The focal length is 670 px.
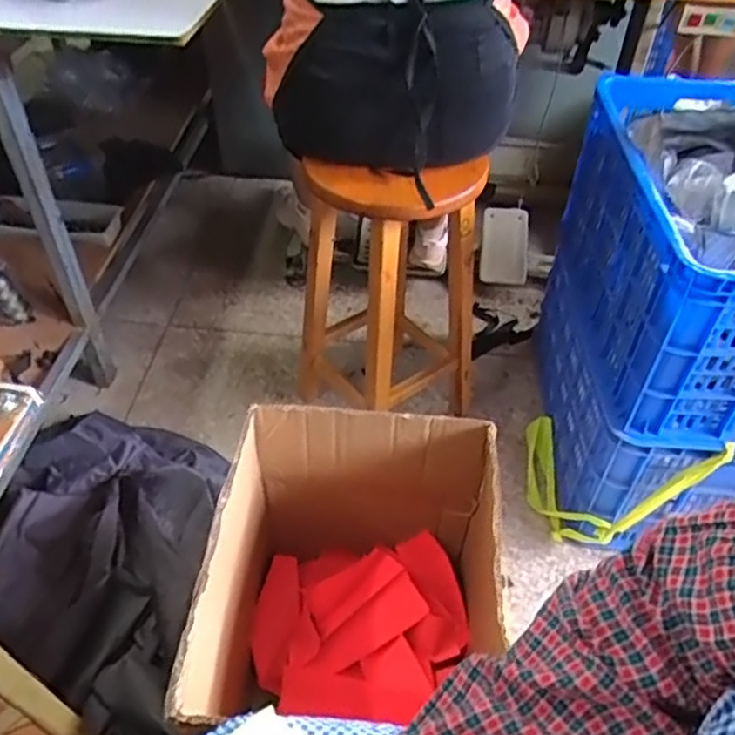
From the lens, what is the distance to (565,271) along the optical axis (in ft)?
4.344

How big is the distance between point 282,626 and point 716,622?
33.29 inches

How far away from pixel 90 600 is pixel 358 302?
35.00 inches

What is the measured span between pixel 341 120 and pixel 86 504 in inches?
30.71

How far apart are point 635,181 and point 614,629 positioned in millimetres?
765

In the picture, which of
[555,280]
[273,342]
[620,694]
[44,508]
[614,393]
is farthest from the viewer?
[273,342]

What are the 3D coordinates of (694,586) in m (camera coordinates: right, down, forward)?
(0.159, 0.106, 0.326)

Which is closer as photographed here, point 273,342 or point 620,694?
point 620,694

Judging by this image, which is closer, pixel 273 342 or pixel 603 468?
pixel 603 468

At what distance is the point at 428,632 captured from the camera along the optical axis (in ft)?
3.150

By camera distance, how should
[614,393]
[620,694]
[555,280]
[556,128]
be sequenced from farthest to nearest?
[556,128] → [555,280] → [614,393] → [620,694]

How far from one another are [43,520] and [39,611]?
15.0 cm

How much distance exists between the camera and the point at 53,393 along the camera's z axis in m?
1.446

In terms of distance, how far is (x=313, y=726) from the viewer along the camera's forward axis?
0.589 m

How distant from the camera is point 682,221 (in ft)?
2.964

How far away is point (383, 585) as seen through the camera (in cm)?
97.6

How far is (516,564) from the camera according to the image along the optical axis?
1.175 meters

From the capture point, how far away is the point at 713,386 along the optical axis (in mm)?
911

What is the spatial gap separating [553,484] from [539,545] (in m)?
0.140

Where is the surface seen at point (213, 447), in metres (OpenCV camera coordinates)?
(-0.310, 0.161, 1.351)

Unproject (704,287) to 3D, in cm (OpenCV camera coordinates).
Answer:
(39.4, -9.3, 78.3)

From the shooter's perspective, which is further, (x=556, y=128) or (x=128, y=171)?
(x=556, y=128)

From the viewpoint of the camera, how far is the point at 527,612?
44.05 inches
